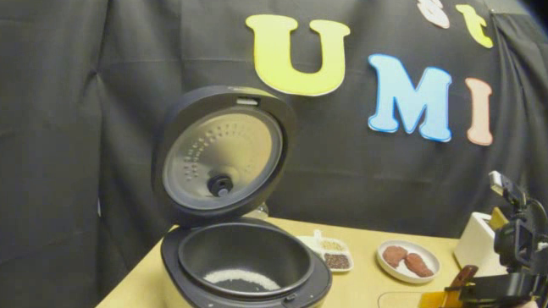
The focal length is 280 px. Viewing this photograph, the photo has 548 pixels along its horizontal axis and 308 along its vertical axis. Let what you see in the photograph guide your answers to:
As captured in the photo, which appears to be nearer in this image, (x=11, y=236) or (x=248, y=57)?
(x=11, y=236)

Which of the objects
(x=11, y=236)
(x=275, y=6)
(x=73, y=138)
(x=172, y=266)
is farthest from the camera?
(x=275, y=6)

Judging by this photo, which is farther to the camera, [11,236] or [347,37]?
[347,37]

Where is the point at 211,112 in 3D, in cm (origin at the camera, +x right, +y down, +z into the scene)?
(-8.7, -7.0, 37.8)

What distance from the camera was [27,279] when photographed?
0.476 meters

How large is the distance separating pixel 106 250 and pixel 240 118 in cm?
91.5

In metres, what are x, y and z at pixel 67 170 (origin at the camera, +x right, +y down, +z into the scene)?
(-0.656, 0.040, 0.685)

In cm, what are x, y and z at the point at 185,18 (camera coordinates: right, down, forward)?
(-27.1, -57.7, 84.3)

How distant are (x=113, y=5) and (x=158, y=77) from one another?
42.0 cm

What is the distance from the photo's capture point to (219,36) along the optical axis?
33.94 inches

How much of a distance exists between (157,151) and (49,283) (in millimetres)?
759

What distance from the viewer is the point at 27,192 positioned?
1.721 ft

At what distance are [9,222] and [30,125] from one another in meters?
0.331

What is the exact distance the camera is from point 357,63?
0.881 metres

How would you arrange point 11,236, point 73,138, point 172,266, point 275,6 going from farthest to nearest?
point 275,6 → point 73,138 → point 11,236 → point 172,266

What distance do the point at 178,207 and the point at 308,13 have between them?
851 millimetres

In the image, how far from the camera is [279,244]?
0.484 metres

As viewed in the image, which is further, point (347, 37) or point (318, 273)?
point (347, 37)

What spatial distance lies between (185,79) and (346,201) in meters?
0.758

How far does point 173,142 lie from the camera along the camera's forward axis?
37.5 cm

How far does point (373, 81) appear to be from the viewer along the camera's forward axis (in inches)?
35.14

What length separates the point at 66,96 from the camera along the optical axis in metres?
0.664

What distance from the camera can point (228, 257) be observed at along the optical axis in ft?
1.589
